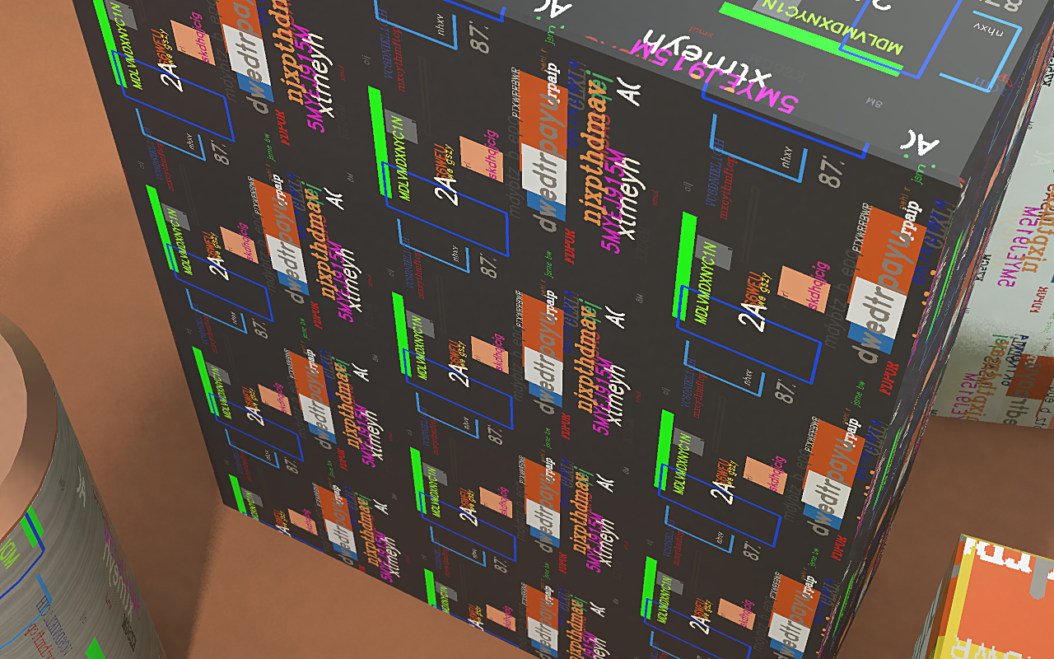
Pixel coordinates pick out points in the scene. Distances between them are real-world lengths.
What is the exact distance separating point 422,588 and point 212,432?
6.0 cm

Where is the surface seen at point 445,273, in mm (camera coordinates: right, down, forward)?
(-14, -9, 293)

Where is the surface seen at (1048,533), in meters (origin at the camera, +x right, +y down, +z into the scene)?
(0.124, 0.049, 0.417)

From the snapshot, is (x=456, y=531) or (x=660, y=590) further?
(x=456, y=531)

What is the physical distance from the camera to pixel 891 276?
0.779 ft

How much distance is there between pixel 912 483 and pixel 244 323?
17.4cm

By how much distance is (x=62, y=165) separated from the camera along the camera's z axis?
0.485 m

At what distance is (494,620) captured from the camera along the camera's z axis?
1.295 feet

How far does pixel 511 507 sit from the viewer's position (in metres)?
0.347

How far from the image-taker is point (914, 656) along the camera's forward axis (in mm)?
265

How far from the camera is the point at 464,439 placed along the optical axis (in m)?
0.335

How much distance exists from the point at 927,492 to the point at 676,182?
0.667 ft

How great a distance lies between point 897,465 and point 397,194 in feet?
0.360

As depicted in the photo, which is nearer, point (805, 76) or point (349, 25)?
point (805, 76)

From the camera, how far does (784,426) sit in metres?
0.278

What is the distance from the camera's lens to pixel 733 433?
0.287 metres

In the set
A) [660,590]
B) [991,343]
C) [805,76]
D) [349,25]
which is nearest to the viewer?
[805,76]

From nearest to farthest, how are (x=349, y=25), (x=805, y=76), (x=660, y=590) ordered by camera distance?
(x=805, y=76)
(x=349, y=25)
(x=660, y=590)

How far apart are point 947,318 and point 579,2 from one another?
0.304 ft

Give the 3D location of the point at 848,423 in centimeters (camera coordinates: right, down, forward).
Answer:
(4.9, 1.4, 26.9)

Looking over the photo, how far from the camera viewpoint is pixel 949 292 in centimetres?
27.2

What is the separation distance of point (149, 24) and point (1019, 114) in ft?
0.446

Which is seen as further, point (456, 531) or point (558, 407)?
point (456, 531)
